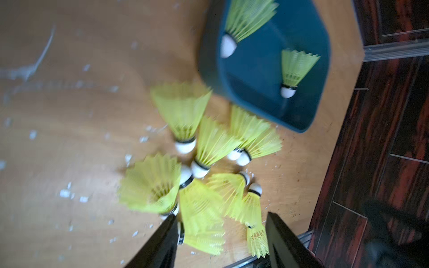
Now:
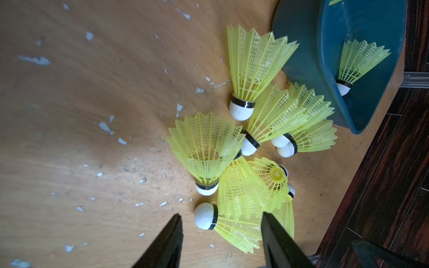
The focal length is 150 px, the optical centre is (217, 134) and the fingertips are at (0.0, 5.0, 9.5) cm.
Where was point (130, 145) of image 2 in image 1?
[91, 199]
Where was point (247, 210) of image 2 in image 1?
[210, 221]
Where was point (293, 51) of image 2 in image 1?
[207, 98]
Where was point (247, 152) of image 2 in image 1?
[200, 175]
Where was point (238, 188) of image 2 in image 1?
[199, 205]
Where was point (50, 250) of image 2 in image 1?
out of view
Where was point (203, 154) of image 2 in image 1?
[160, 186]
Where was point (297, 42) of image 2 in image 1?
[211, 87]
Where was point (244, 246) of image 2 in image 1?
[212, 250]
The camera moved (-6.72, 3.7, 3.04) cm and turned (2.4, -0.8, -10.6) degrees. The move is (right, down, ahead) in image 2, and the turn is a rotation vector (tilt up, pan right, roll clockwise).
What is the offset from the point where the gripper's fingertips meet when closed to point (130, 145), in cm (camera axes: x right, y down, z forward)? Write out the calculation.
Same point in image 1: (91, 199)
Lens distortion: small
With the camera's turn undone = (91, 199) rotated by (-2.4, 0.8, 10.6) degrees = (82, 181)
Disparity in x = 82 − 130 = -48 px
Pixels from centre = 82 − 217 = -135 px
Depth = (focal length × move right − pixels from centre × move ahead) / disparity = (150 × (-6.72) − (-135) × 3.04) / (-48) = (-1008 − (-410.4)) / (-48) = -597.6 / (-48) = 12.5 cm
Right of the camera = (x − centre x) × depth / focal length = (130 − 217) × 12.5 / 150 = -7.2 cm
Down from the camera = (y − centre y) × depth / focal length = (145 − 134) × 12.5 / 150 = 0.9 cm
From the fingertips = (right, down, depth) − fingertips = (-7.2, 0.9, 12.5) − (0.0, 5.0, 9.5) = (-7.2, -4.1, 3.0) cm
Between the fingers? no
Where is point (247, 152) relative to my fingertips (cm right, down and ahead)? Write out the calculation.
Same point in image 1: (200, 175)
Lens distortion: small
With the camera's turn undone = (200, 175) rotated by (-2.4, 0.8, 10.6) degrees = (194, 178)
Disparity in x = 194 − 247 = -53 px
Pixels from centre = 194 − 217 = -23 px
Depth = (focal length × move right − pixels from centre × move ahead) / disparity = (150 × (-6.72) − (-23) × 3.04) / (-53) = (-1008 − (-69.92)) / (-53) = -938.08 / (-53) = 17.7 cm
Right of the camera = (x − centre x) × depth / focal length = (247 − 217) × 17.7 / 150 = 3.5 cm
Down from the camera = (y − centre y) × depth / focal length = (152 − 134) × 17.7 / 150 = 2.1 cm
From the fingertips = (right, down, depth) − fingertips = (3.5, 2.1, 17.7) − (0.0, 5.0, 9.5) = (3.5, -2.9, 8.2) cm
Between the fingers? no
